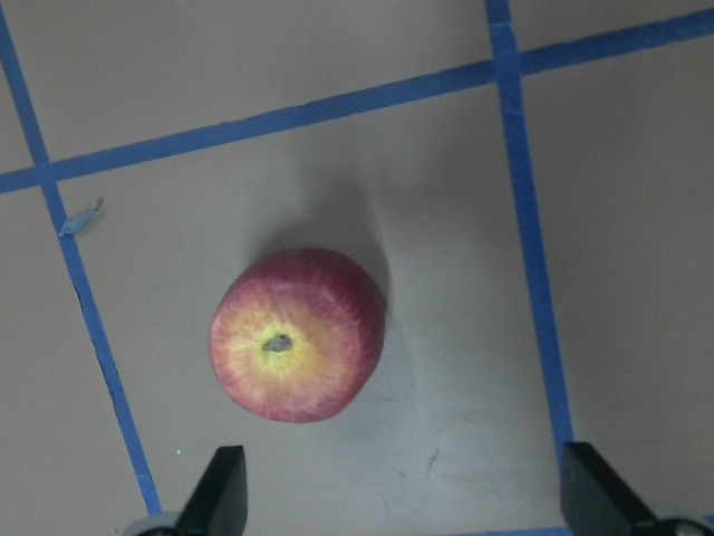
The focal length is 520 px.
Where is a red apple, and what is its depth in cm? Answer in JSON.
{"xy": [296, 340], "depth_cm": 20.3}
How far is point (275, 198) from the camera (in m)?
0.251
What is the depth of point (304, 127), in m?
0.242
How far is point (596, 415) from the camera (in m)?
0.257
